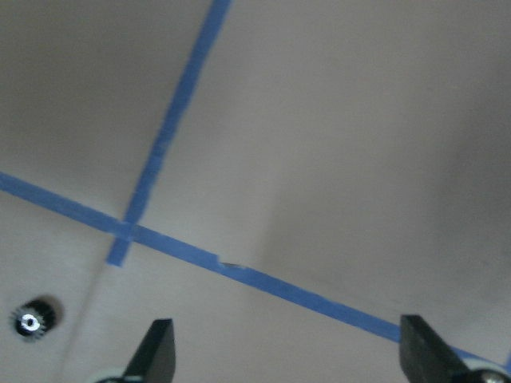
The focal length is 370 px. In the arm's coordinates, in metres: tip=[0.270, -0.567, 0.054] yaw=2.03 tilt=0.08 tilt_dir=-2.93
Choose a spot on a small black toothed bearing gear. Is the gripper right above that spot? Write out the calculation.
Small black toothed bearing gear: pixel (33, 319)
Going straight down, the gripper lands at: (276, 287)
Offset right in the picture ≈ -0.142 m
Offset up in the picture ≈ -0.016 m
Picture right, in the arm's axes = (cos(yaw), sin(yaw)) = (cos(2.03), sin(2.03)) = (-0.443, 0.896)
Picture up, in the arm's axes = (-sin(yaw), cos(yaw)) = (-0.896, -0.443)
Move = offset right × picture right + offset up × picture up = -0.142 × (-0.443, 0.896) + (-0.016) × (-0.896, -0.443) = (0.077, -0.120) m
Target = tip + move = (0.270, -0.567) + (0.077, -0.120) = (0.347, -0.687) m
Length of the move = √(0.077² + (-0.120)²) = 0.143 m
Lined up (within 0.02 m)? 0.143 ≥ 0.02, so no
